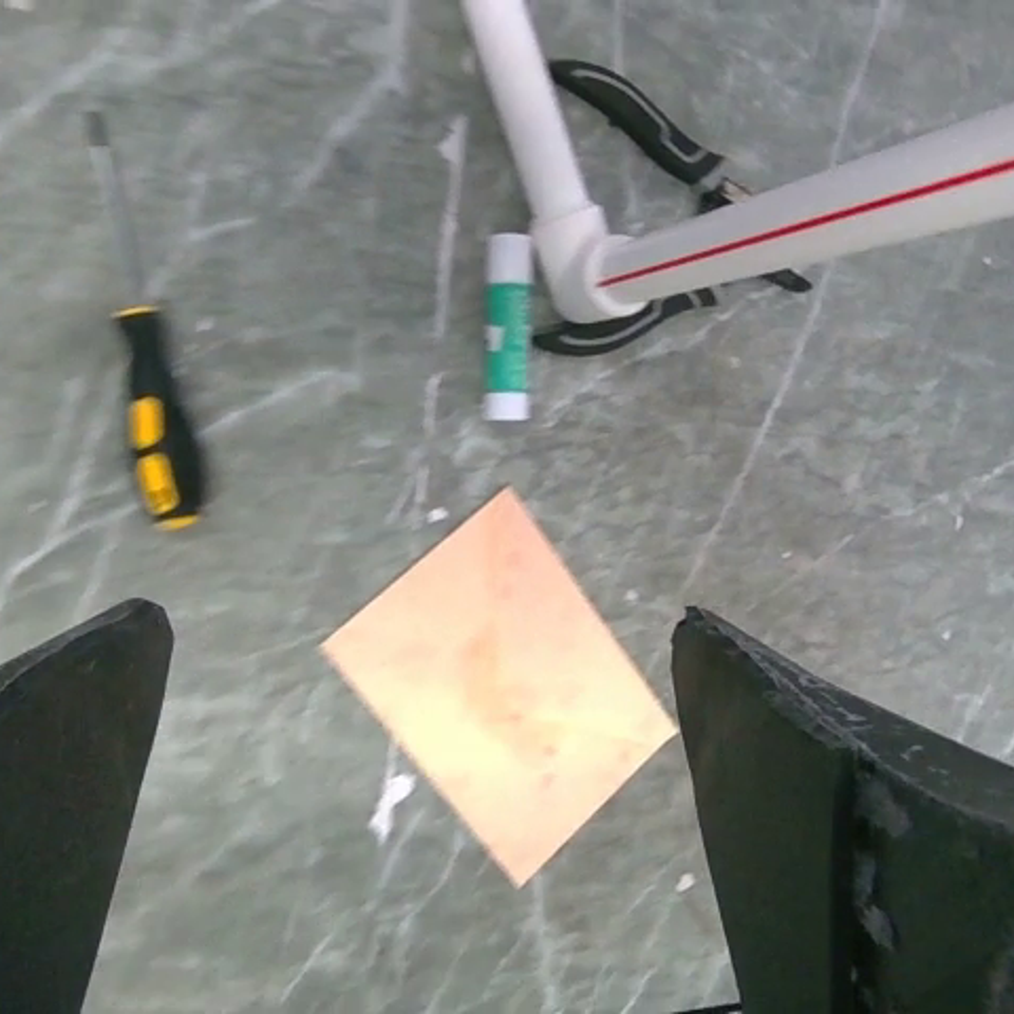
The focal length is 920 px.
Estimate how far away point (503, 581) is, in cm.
42.5
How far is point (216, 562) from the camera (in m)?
0.379
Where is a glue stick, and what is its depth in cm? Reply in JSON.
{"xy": [512, 243], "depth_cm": 39.9}
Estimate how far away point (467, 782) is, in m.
0.428
